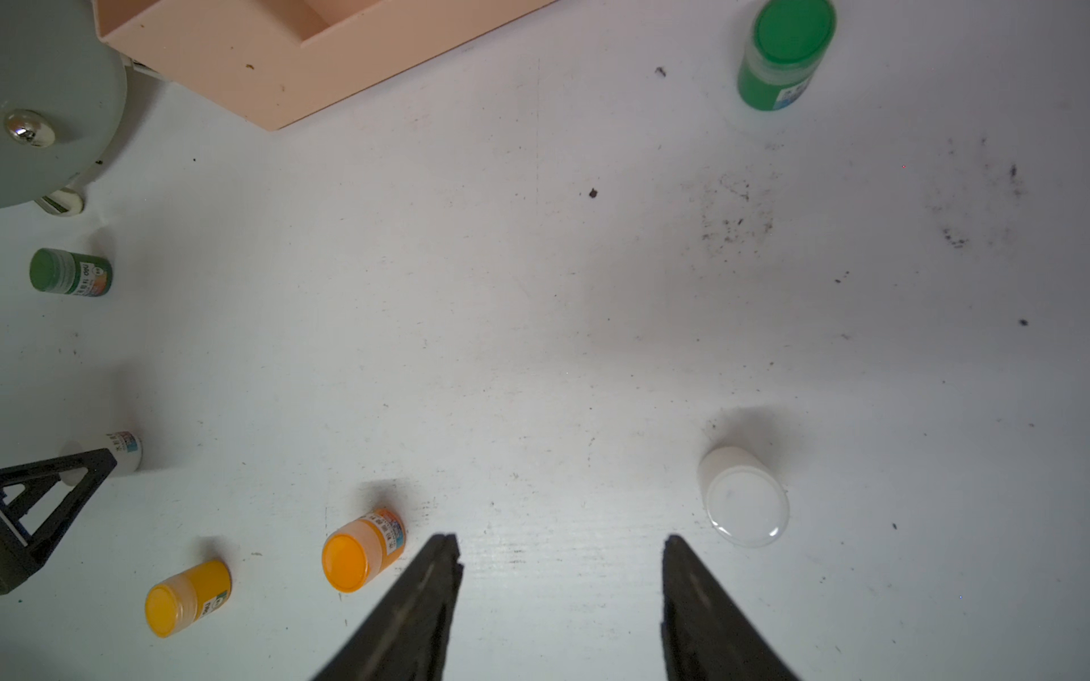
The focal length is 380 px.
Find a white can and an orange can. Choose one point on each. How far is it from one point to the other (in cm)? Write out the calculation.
White can: at (742, 501), depth ≈ 16.3 cm
Orange can: at (362, 548), depth ≈ 21.6 cm
Difference across the image ≈ 19.4 cm
Depth difference = 21.6 - 16.3 = 5.3 cm
Distance = √(difference across the image² + depth difference²) = √(19.4² + 5.3²) = 20.1 cm
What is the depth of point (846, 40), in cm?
18.8
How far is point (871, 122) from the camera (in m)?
0.184
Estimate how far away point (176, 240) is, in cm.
31.2
